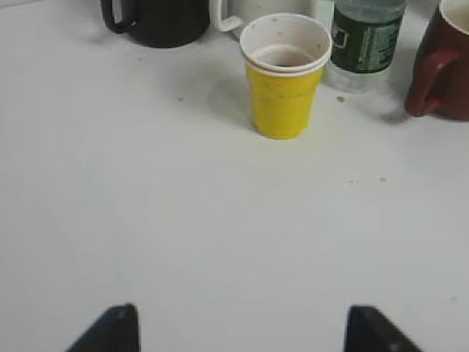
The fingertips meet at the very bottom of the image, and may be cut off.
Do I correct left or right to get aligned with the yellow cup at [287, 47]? Right
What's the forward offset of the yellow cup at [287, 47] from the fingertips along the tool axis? Approximately 40.7 cm
